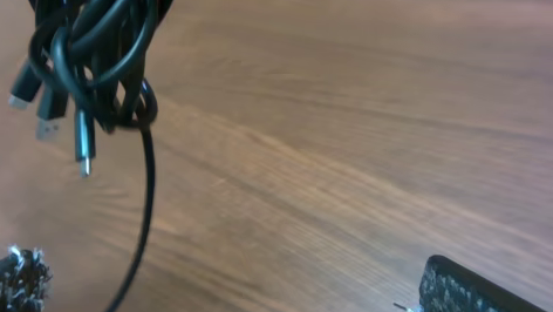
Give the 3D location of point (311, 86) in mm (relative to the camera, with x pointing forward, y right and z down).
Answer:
(545, 48, -100)

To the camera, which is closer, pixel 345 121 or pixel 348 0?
pixel 345 121

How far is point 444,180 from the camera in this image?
0.407 meters

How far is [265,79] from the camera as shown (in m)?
0.577

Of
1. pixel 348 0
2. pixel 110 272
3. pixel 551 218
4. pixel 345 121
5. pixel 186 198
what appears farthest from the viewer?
pixel 348 0

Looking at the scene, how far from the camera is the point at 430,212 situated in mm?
387

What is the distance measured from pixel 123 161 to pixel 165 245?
165 millimetres

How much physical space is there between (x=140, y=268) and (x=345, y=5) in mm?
536

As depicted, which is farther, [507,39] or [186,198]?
[507,39]

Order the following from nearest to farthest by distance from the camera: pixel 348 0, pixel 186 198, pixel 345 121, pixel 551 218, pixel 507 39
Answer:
1. pixel 551 218
2. pixel 186 198
3. pixel 345 121
4. pixel 507 39
5. pixel 348 0

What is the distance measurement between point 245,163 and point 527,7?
0.457 meters

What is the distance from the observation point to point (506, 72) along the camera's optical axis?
486 millimetres

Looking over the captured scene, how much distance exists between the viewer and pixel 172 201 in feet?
1.503

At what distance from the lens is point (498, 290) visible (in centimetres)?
8.1

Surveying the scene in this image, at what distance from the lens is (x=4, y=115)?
0.671 m

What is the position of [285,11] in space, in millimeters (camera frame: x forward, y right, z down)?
(698, 16, -270)

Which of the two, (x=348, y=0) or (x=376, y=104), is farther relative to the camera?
(x=348, y=0)

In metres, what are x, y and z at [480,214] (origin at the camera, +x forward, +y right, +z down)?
(0.377, 0.189, 0.053)

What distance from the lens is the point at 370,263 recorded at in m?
0.366

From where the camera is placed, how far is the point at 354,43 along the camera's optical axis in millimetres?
588

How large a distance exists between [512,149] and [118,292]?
1.428 feet

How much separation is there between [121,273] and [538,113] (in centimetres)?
48.7

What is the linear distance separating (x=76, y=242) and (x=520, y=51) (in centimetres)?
60.5
